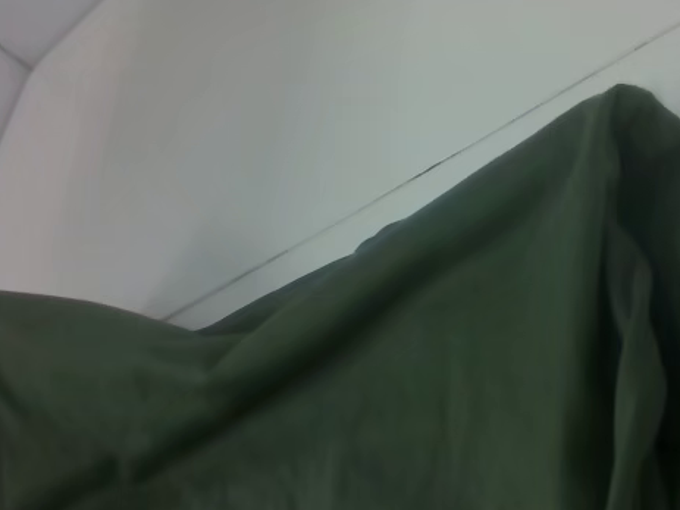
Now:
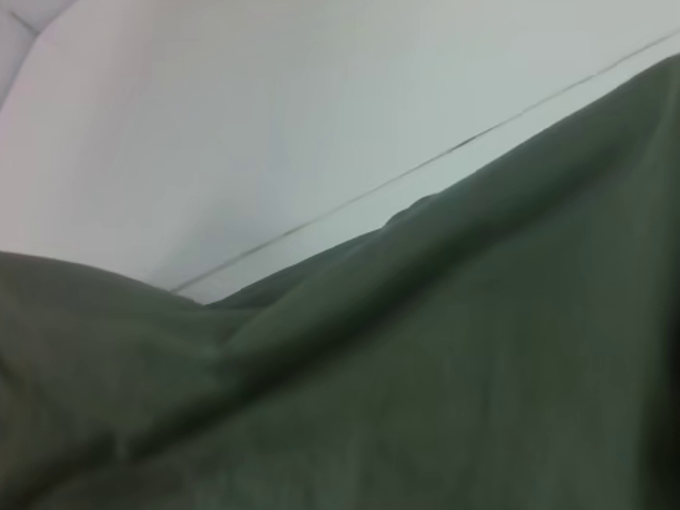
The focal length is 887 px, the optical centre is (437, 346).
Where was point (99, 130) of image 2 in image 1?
[93, 164]
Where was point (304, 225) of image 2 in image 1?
[284, 253]
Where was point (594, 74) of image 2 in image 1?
[535, 106]
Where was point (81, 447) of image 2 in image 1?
[87, 470]
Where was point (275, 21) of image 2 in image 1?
[253, 56]
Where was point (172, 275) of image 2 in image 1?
[165, 303]
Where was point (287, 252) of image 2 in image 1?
[268, 278]
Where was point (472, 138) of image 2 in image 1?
[430, 168]
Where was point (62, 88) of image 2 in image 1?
[57, 124]
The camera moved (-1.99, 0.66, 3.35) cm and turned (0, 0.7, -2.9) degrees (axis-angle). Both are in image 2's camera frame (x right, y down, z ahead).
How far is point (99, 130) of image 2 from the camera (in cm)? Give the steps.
Same point in image 1: (93, 164)
Lens distortion: small
Corrected for the turn = (93, 164) rotated by (0, -0.7, 2.9) degrees = (90, 146)
Parallax in y = 146 - 130 = 16 px
Pixels from centre = 146 - 346 = -200 px
Depth = (focal length * move down - pixels from centre * move ahead) / parallax = (887 * 0.66 - (-200) * 3.35) / 16 = (585.42 - (-670)) / 16 = 1255.42 / 16 = 78.5 cm
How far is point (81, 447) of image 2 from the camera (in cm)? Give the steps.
Same point in image 1: (87, 470)
Lens distortion: small
Corrected for the turn = (87, 470) rotated by (0, -0.7, 2.9) degrees = (69, 452)
Parallax in x = 69 - 81 = -12 px
Pixels from centre = 69 - 437 = -368 px
Depth = (focal length * move right - pixels from centre * move ahead) / parallax = (887 * (-1.99) - (-368) * 3.35) / (-12) = (-1765.13 - (-1232.8)) / (-12) = -532.33 / (-12) = 44.4 cm
